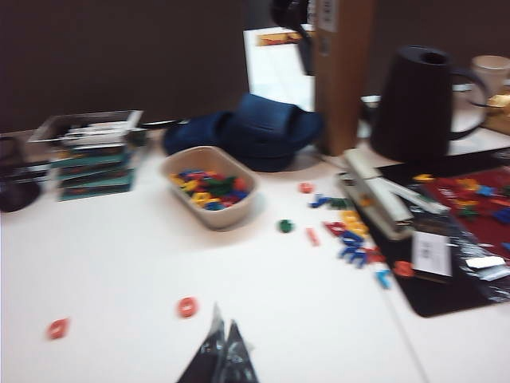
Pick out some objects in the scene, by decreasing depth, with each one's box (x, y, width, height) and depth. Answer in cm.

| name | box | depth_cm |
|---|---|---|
| clear plastic tray | [29, 110, 114, 38] | 68.4 |
| beige plastic container | [161, 146, 97, 83] | 65.3 |
| black mug | [370, 45, 117, 117] | 59.9 |
| brown cardboard box | [314, 0, 62, 156] | 55.2 |
| white stapler | [340, 148, 109, 93] | 52.4 |

